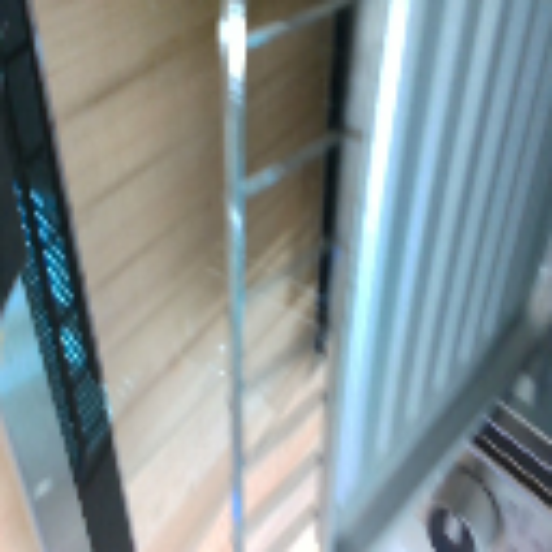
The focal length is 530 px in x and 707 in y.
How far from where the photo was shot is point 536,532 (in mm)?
278

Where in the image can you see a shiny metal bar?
(235, 260)

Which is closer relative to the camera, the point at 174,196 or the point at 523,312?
the point at 174,196

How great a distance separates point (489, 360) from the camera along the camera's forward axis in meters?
0.281

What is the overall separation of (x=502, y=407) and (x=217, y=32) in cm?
19.9

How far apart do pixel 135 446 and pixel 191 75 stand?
122 mm

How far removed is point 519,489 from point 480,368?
0.050 meters

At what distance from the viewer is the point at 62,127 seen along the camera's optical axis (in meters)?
0.164

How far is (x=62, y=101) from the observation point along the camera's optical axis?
0.162 m

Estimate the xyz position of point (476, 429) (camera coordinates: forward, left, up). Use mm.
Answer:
(270, -100, -58)

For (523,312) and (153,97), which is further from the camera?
(523,312)

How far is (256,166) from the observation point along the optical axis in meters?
0.235

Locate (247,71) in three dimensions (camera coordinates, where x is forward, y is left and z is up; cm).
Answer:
(21.3, 1.2, 6.1)

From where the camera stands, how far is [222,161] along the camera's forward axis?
0.724 feet

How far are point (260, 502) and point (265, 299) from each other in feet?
0.394

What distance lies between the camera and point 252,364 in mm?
278

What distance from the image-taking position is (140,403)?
230mm
